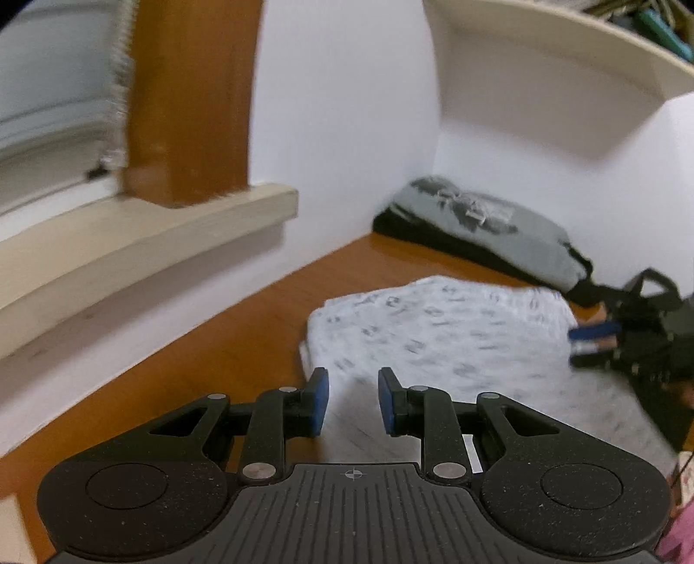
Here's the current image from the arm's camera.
- What's the z-distance of the spot at 472,158 from the camera?
- 68.4 centimeters
- Can you measure the spot at 161,264 to the spot at 317,256?
- 25.1 centimeters
- Of the spot at 90,273 and the spot at 241,47, which has the smaller depth?
- the spot at 90,273
- What is the depth value of the spot at 161,264?
- 17.9 centimeters
